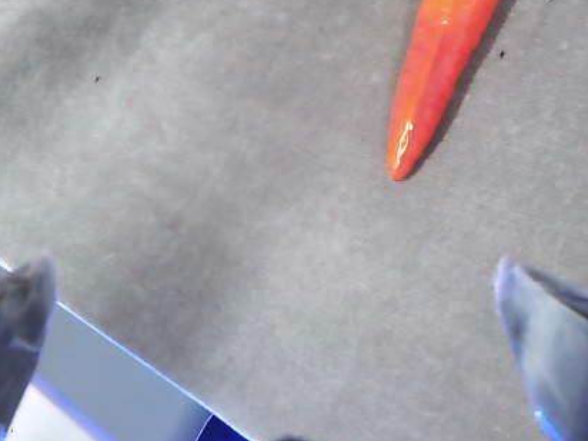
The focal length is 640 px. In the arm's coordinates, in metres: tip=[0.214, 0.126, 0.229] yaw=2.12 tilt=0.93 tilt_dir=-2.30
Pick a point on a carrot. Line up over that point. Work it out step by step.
Carrot: pixel (443, 53)
Where the gripper would land: (439, 407)
Offset right in the picture ≈ 0.029 m
Offset up in the picture ≈ 0.181 m
Picture right, in the arm's axes = (cos(yaw), sin(yaw)) = (cos(2.12), sin(2.12)) = (-0.522, 0.853)
Picture up, in the arm's axes = (-sin(yaw), cos(yaw)) = (-0.853, -0.522)
Move = offset right × picture right + offset up × picture up = 0.029 × (-0.522, 0.853) + 0.181 × (-0.853, -0.522) = (-0.170, -0.070) m
Target = tip + move = (0.214, 0.126) + (-0.170, -0.070) = (0.044, 0.056) m
Length of the move = √((-0.170)² + (-0.070)²) = 0.184 m
Lined up to begin with (within 0.02 m)? 0.184 ≥ 0.02, so no
